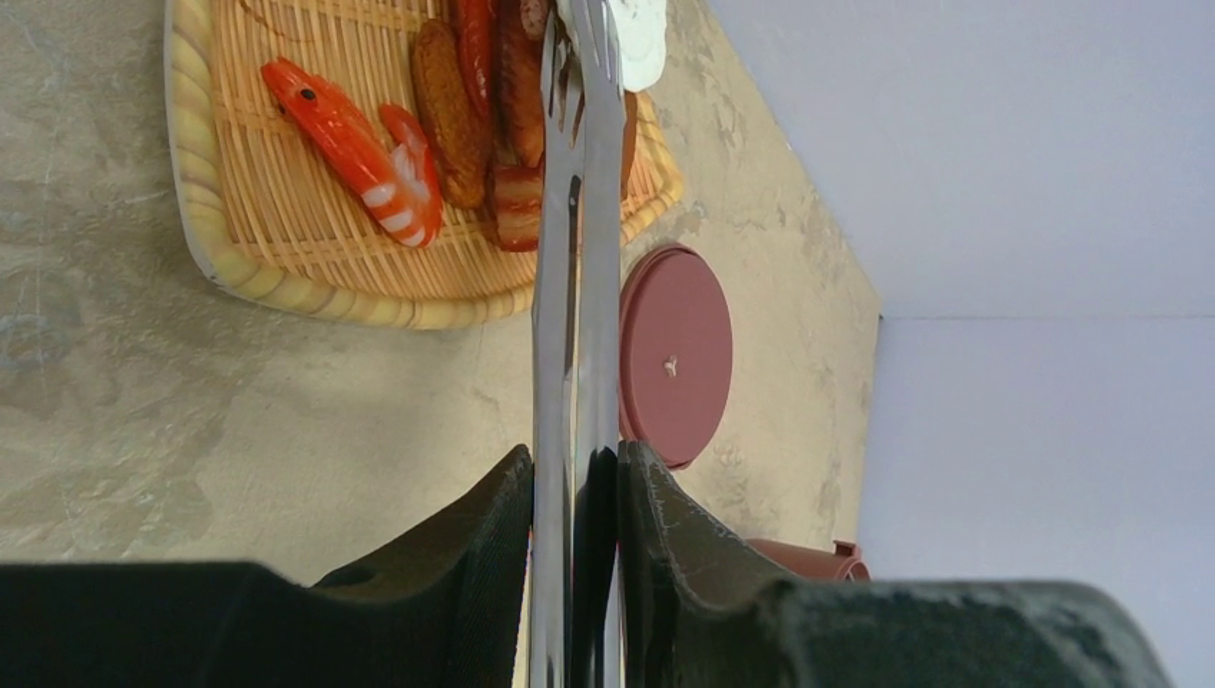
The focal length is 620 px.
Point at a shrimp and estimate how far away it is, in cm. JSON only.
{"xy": [390, 178], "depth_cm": 19.6}
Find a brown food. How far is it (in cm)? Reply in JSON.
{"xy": [457, 129], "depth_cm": 23.0}
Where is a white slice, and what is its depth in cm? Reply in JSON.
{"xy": [646, 36], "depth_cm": 27.1}
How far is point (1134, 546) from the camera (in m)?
0.710
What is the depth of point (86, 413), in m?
0.159
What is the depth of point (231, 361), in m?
0.188
